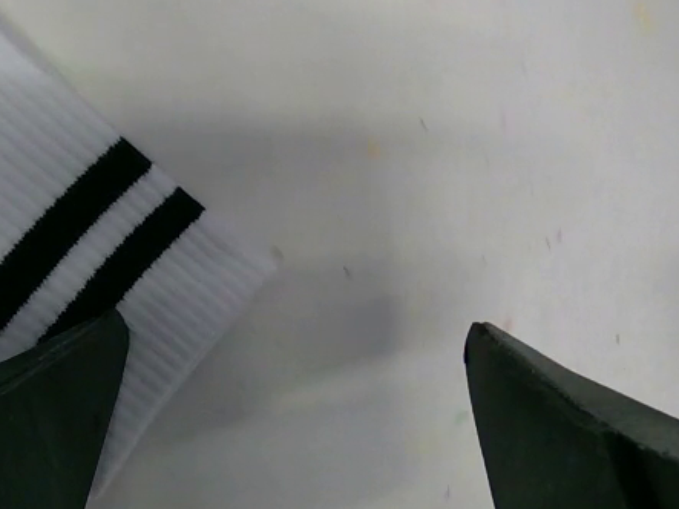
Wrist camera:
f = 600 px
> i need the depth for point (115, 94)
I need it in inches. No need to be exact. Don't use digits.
Six inches
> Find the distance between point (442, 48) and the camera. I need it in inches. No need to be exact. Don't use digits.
Eight inches
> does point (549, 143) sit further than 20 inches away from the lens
Nope
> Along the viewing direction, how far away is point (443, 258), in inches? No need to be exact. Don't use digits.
Eight inches
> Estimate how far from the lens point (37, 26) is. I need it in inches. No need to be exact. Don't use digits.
Five inches
